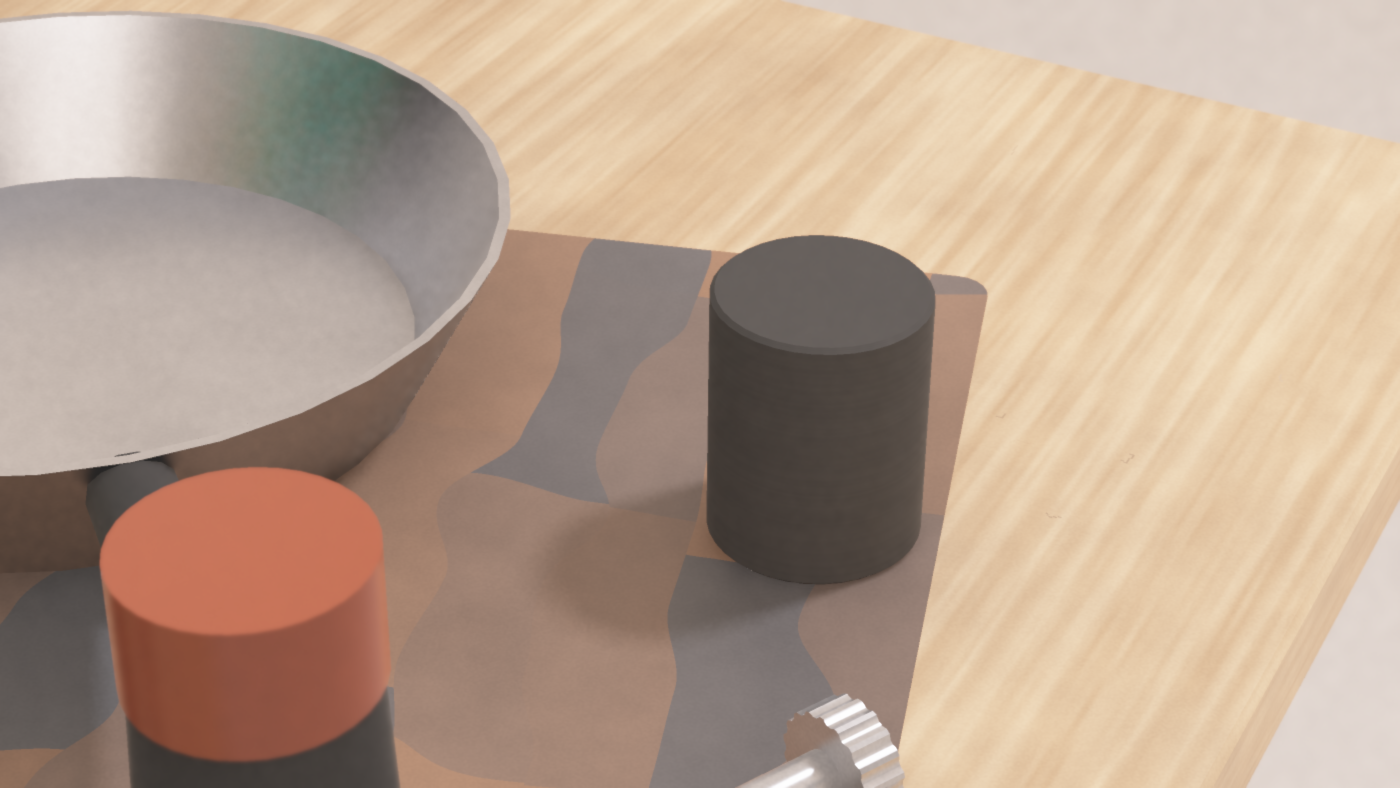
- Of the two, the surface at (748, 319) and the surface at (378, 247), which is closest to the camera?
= surface at (748, 319)
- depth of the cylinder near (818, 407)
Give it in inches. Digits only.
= 25.5
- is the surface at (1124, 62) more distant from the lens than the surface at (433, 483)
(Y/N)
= Y
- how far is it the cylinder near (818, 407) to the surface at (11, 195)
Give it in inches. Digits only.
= 11.6
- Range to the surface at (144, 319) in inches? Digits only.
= 30.2
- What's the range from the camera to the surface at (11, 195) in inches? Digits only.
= 32.4
